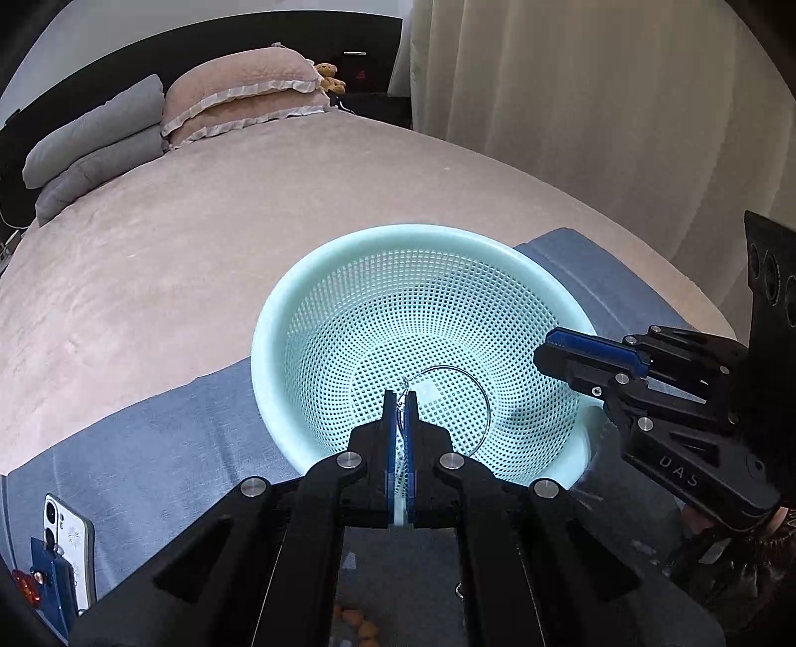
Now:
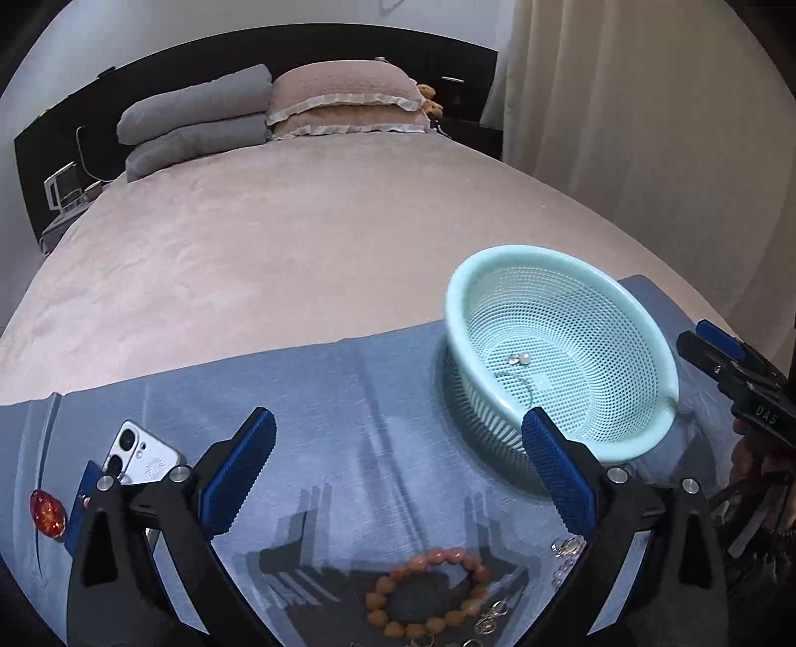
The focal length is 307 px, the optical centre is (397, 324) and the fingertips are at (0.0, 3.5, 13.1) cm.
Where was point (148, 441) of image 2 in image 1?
[63, 512]
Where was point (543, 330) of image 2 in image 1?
[428, 323]
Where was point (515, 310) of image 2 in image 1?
[388, 305]
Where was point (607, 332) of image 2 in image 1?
[510, 314]
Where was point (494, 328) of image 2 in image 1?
[362, 333]
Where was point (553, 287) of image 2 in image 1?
[432, 269]
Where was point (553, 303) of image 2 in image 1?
[436, 288]
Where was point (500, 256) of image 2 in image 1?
[351, 246]
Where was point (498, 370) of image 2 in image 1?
[368, 386]
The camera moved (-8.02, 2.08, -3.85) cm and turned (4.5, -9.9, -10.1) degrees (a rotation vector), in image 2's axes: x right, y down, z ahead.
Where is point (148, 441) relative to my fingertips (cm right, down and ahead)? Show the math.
Match in image 1: (63, 512)
Lens distortion: too large to triangulate
Depth ~ 16.3 cm
Right of the camera ~ -19.0 cm
Down from the camera ~ 8.9 cm
Offset = (right, down, depth) - fingertips = (-19.0, 8.9, 16.3) - (0.0, 3.5, 13.1) = (-19.0, 5.4, 3.2) cm
If I closed now, would that point be between the fingertips? no
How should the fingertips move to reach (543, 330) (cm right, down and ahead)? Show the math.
Match in image 1: (428, 323)
Lens distortion: too large to triangulate
Depth ~ 29.0 cm
Right of the camera ~ 14.9 cm
Down from the camera ~ 0.6 cm
Offset = (right, down, depth) - fingertips = (14.9, 0.6, 29.0) - (0.0, 3.5, 13.1) = (14.9, -2.9, 15.9) cm
If I closed now, would that point be between the fingertips? no
